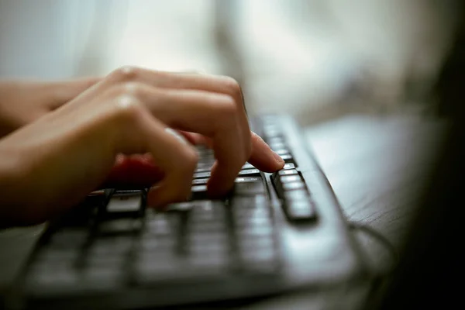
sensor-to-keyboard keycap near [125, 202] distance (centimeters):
37
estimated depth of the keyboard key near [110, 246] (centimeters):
33
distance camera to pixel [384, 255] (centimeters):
34
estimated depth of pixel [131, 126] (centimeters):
35
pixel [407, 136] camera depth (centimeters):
52
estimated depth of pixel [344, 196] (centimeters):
42
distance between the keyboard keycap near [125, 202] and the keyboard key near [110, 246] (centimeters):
4
